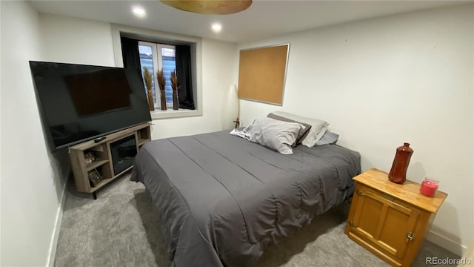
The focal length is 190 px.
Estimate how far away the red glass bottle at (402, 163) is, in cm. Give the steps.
Opposite edges: (406, 142), (395, 183)
True span ≈ 36.5 cm
Apparent span = √((406 − 395)² + (183 − 142)²) = 42 px
Depth = focal length × true span / apparent span = 190 × 36.5 / 42 = 165.1 cm
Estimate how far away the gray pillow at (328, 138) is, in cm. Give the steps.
Opposite edges: (329, 129), (315, 145)
True span ≈ 26.0 cm
Apparent span = √((329 − 315)² + (145 − 129)²) = 21 px
Depth = focal length × true span / apparent span = 190 × 26.0 / 21 = 235.2 cm
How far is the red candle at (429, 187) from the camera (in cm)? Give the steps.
Opposite edges: (431, 178), (426, 196)
True span ≈ 14.2 cm
Apparent span = √((431 − 426)² + (196 − 178)²) = 19 px
Depth = focal length × true span / apparent span = 190 × 14.2 / 19 = 142.0 cm
